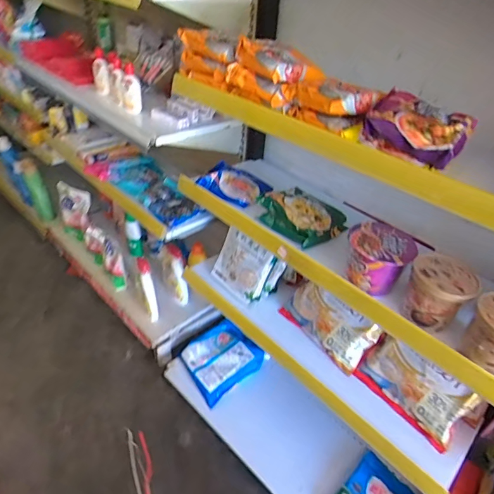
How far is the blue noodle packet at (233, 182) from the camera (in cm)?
103.1
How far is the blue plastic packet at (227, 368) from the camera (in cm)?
148.6
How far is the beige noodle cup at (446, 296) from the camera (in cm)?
72.8
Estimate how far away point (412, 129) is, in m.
0.587
